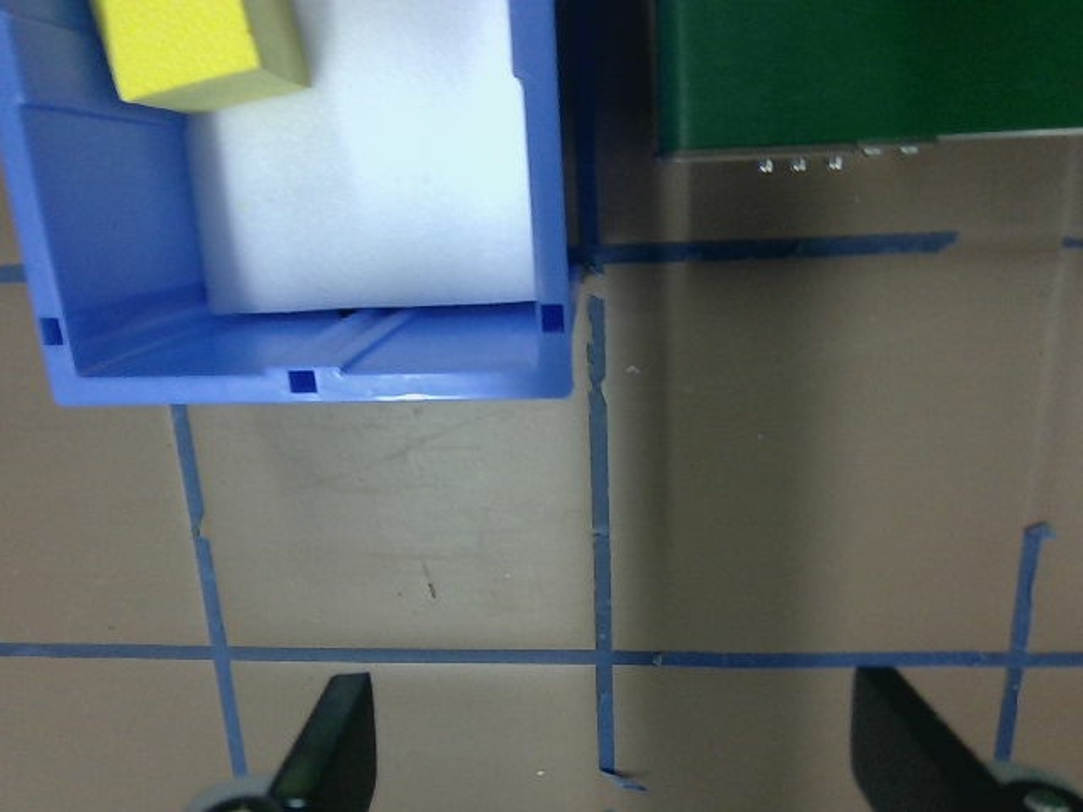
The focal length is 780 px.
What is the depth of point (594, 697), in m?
0.48
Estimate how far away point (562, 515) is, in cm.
45.0
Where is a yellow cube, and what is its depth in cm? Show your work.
Pixel: (195, 51)
Edge pixels: (107, 56), (303, 56)
Apparent size = 303 - 107 = 196 px
Real size ≈ 8.1 cm
Depth = focal length · real size / apparent size = 780 · 8.1 / 196 = 32.2 cm
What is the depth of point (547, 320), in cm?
28.7
